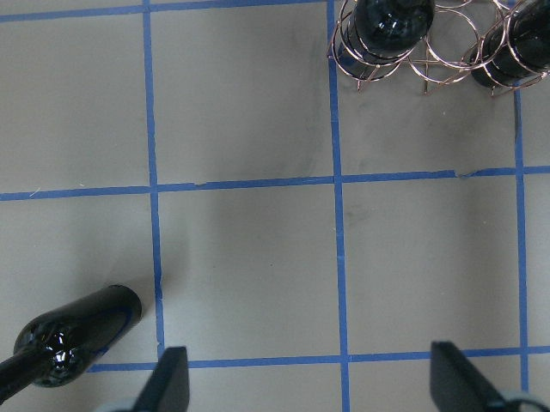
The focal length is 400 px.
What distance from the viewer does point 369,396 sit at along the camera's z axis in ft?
1.764

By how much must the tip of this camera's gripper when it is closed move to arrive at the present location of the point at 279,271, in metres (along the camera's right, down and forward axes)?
(-0.008, 0.031, 0.376)

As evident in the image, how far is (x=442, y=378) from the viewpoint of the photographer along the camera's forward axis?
0.134m

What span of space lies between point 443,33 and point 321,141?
21.1cm

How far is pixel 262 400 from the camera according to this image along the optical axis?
541 millimetres

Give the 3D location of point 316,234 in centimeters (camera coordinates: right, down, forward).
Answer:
(5.3, 3.8, 53.4)

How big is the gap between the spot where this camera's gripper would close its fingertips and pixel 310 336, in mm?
397

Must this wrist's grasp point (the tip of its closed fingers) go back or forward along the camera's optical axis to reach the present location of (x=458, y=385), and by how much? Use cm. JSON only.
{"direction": "back", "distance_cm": 3.8}

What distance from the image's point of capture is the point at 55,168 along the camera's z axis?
1.764ft

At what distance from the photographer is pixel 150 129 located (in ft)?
1.752

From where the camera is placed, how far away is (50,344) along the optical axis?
370 millimetres

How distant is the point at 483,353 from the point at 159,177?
0.494 m

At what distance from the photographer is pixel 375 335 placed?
1.756 ft

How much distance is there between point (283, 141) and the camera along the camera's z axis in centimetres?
53.1

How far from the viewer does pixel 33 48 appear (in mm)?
534

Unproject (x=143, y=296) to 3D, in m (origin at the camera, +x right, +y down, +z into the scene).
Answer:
(-0.180, 0.123, 0.541)

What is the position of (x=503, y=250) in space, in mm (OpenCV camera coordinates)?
(300, 59, 529)

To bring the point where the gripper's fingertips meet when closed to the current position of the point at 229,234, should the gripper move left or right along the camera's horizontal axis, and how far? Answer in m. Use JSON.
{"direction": "left", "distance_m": 0.076}

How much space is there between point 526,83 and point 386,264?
11.36 inches

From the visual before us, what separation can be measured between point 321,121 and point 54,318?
1.254 feet

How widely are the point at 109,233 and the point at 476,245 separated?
49.1cm

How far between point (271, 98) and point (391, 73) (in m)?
0.161
